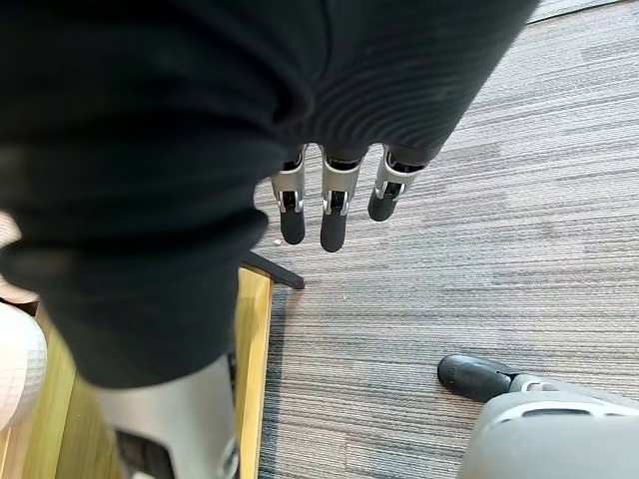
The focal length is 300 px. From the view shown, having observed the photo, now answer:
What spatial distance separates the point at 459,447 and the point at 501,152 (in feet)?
1.740

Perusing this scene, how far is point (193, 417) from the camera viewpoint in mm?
59

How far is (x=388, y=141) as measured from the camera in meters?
0.081

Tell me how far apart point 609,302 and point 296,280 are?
0.522 meters

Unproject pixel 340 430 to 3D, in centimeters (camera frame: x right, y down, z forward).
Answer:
(5.4, 33.2, 56.3)

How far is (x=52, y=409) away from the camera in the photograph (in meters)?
0.242

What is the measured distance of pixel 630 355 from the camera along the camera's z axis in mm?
437

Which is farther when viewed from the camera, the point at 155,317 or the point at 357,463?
the point at 357,463

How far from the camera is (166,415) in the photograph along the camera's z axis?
0.184ft

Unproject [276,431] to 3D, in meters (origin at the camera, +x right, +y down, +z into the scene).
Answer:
(-0.072, 0.361, 0.609)

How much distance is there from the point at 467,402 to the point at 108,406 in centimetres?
57.9

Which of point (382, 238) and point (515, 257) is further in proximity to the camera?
point (382, 238)

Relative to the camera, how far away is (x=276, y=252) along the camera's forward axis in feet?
2.350

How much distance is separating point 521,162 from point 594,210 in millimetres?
141

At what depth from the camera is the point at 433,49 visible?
0.051 meters

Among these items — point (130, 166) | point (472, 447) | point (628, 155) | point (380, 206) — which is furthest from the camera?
point (628, 155)

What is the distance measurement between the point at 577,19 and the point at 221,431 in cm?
91.0

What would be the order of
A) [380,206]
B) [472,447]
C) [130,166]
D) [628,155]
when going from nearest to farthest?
[130,166] < [380,206] < [472,447] < [628,155]

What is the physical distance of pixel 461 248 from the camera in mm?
559

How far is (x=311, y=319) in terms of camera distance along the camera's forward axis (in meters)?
0.639

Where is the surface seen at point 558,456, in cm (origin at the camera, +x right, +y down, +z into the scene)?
(11.7, 9.6, 14.0)

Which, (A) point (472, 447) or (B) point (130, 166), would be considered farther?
(A) point (472, 447)

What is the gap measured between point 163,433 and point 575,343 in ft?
2.000
